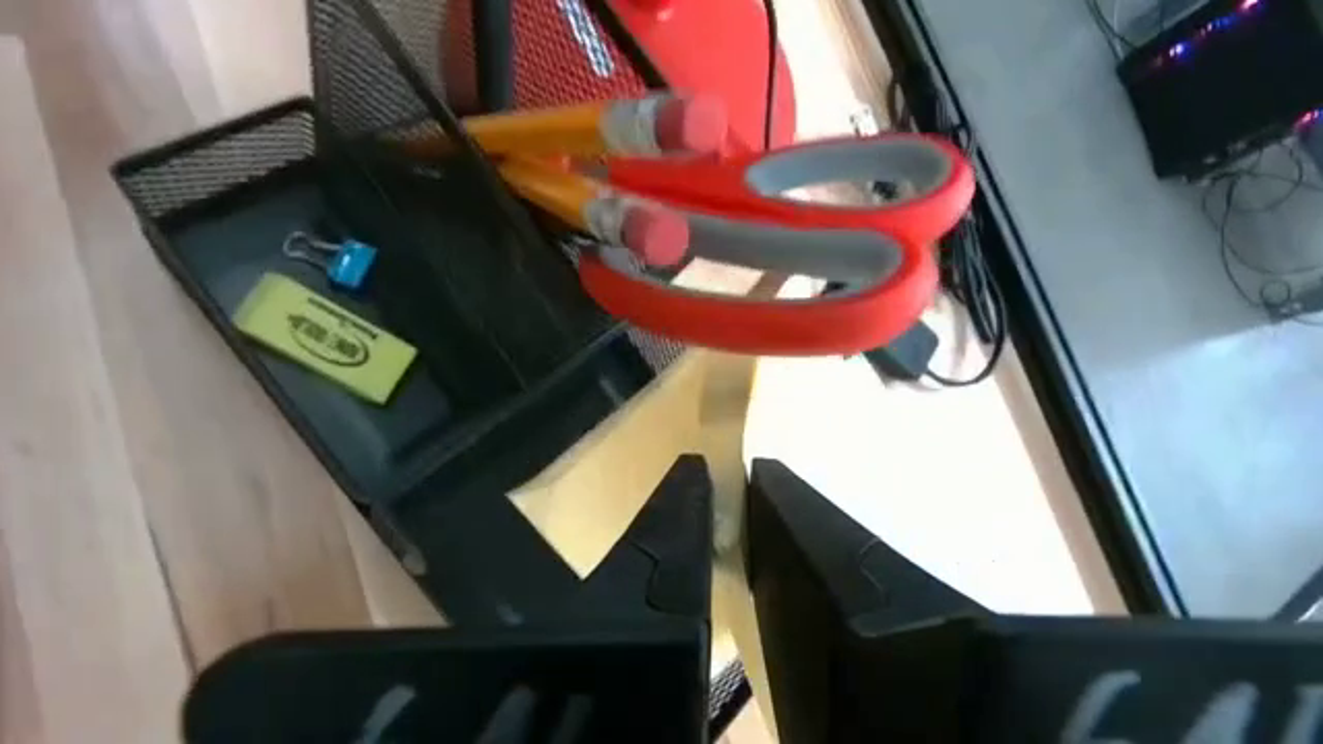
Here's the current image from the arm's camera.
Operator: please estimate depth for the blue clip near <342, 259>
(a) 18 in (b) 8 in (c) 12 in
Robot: (b) 8 in
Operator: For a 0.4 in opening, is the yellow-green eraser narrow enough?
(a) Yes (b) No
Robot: (b) No
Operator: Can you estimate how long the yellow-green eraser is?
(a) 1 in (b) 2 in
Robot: (b) 2 in
